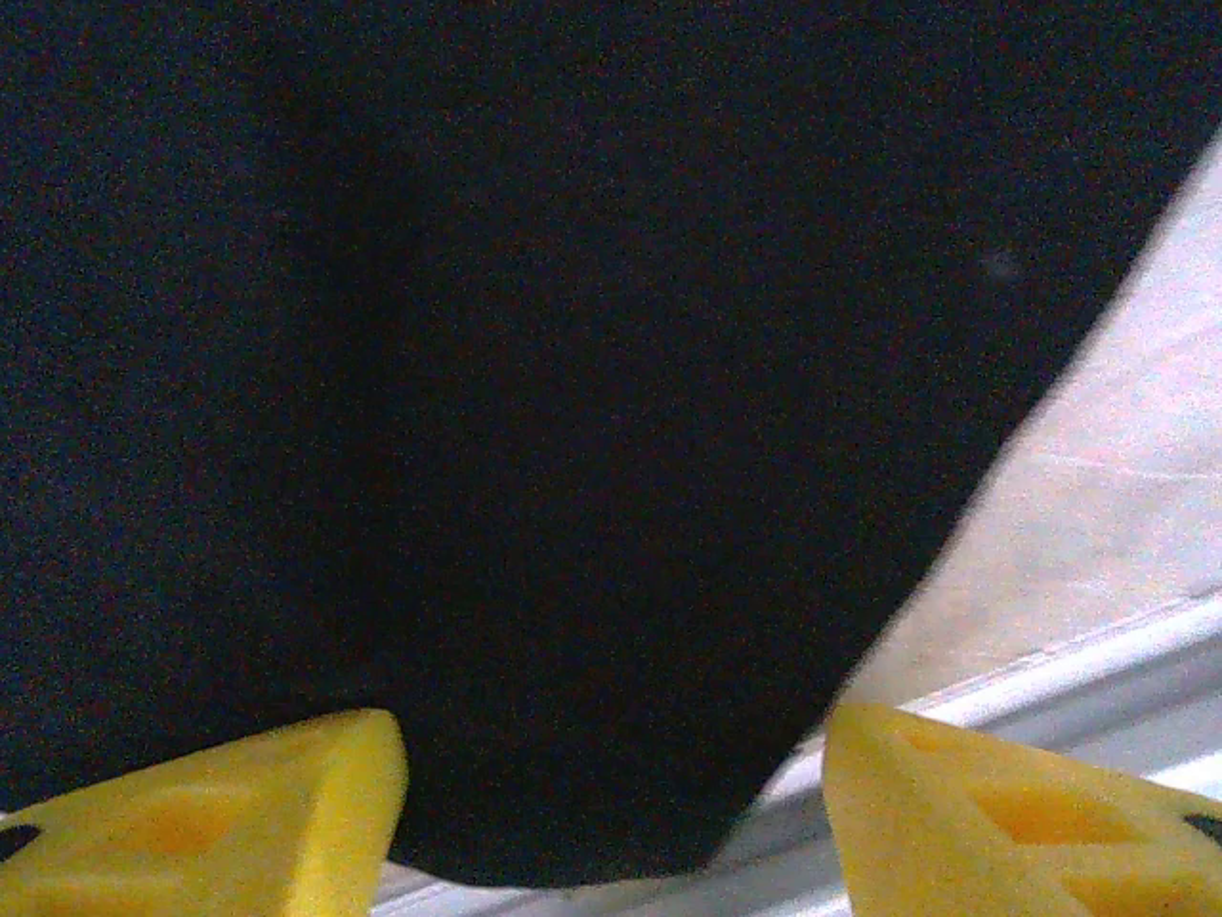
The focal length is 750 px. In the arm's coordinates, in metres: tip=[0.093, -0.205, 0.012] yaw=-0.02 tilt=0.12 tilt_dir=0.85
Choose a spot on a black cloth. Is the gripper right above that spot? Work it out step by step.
Black cloth: pixel (524, 377)
Spot straight below the gripper: (605, 739)
Offset right in the image ≈ -0.009 m
Offset up in the image ≈ 0.047 m
Image right, in the arm's axes = (cos(yaw), sin(yaw)) = (cos(-0.02), sin(-0.02)) = (1.000, -0.020)
Image up, in the arm's axes = (-sin(yaw), cos(yaw)) = (0.020, 1.000)
Move = offset right · image right + offset up · image up = -0.009 · (1.000, -0.020) + 0.047 · (0.020, 1.000) = (-0.008, 0.047) m
Target = tip + move = (0.093, -0.205) + (-0.008, 0.047) = (0.085, -0.158) m
Length of the move = √((-0.008)² + 0.047²) = 0.048 m
Lined up (within 0.02 m)? 0.048 ≥ 0.02, so no
